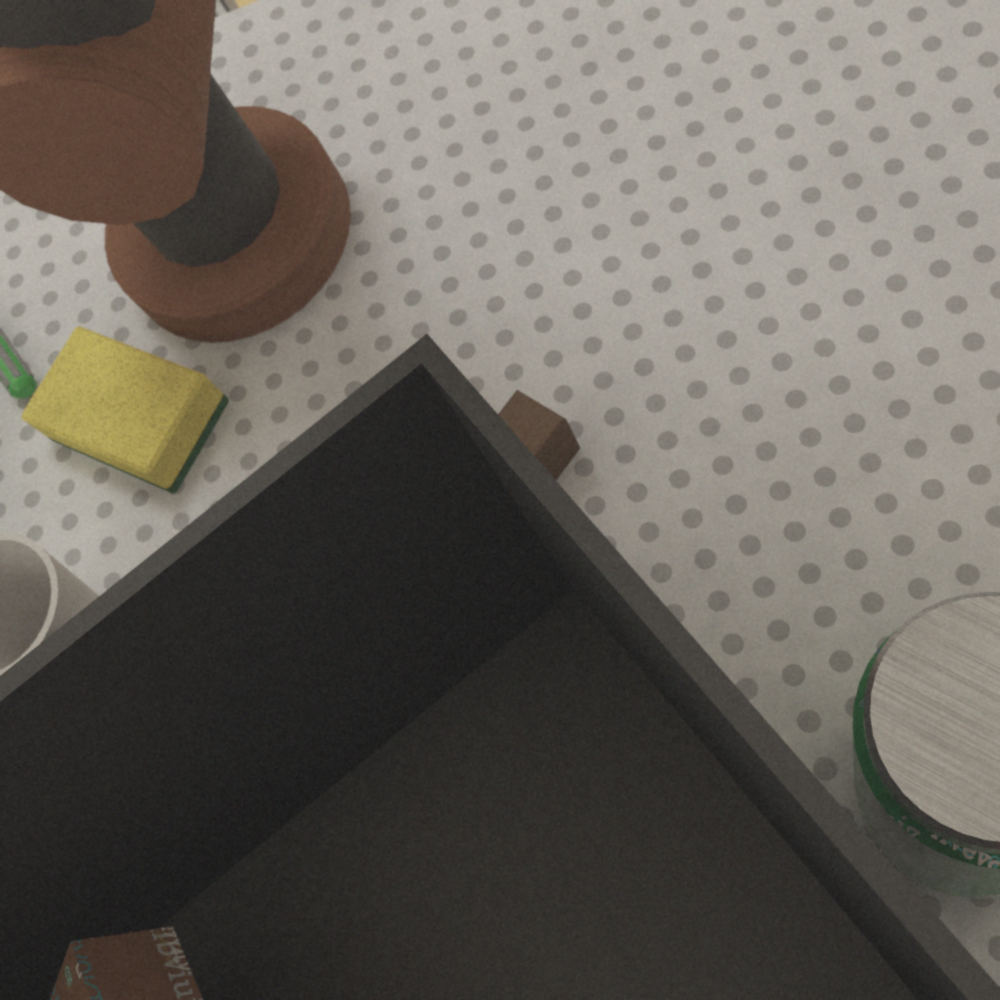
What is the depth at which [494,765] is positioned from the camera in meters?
0.54

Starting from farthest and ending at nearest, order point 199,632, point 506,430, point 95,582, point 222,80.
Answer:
point 222,80 > point 95,582 > point 199,632 > point 506,430

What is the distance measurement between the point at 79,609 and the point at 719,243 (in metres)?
0.34

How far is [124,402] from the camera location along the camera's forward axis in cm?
63.1

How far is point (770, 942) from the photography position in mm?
490

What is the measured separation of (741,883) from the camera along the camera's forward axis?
0.50 metres

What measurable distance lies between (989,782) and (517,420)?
10.39 inches

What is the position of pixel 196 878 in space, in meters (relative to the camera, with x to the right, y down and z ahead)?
(-0.129, 0.161, 0.541)

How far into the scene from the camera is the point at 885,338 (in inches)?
22.51

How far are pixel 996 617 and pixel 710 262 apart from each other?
0.27 m

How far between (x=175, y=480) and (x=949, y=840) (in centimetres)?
40.7

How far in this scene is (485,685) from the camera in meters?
0.56

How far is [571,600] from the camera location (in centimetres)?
56.1

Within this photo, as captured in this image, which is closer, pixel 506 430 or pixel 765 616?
pixel 506 430

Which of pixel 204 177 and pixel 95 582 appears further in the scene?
pixel 95 582

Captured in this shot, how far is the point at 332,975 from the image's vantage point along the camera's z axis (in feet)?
1.73

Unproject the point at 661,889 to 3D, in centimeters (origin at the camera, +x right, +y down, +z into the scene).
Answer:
(6.4, 15.5, 50.7)

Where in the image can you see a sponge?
[126, 408]
